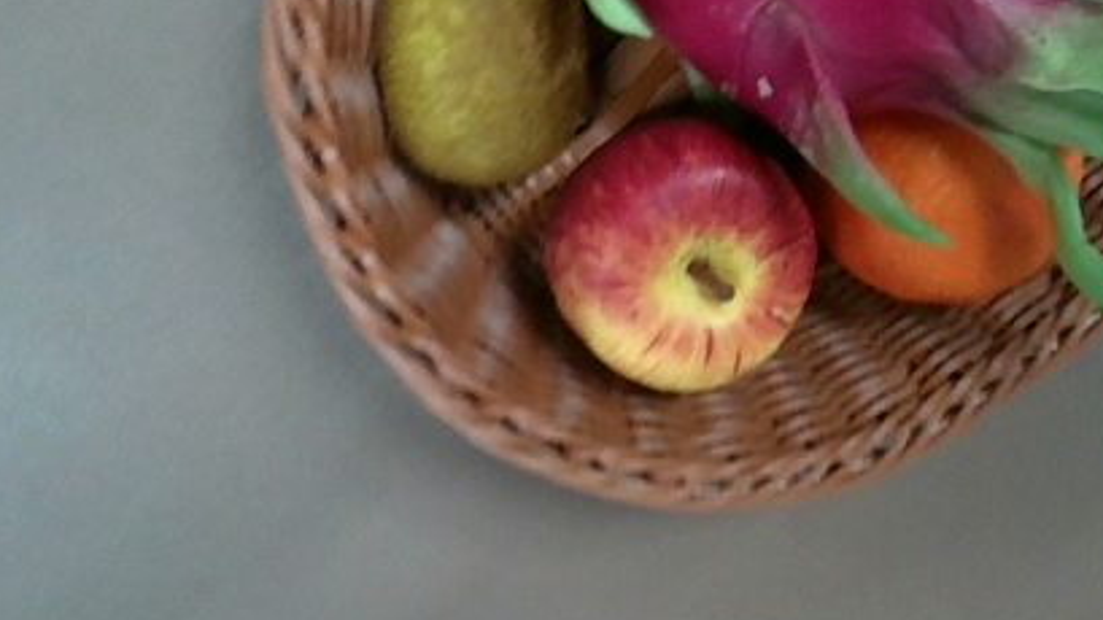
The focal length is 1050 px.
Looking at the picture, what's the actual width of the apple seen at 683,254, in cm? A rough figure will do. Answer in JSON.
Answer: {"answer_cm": 7}
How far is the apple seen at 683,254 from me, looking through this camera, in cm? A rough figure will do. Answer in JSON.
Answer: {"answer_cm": 26}
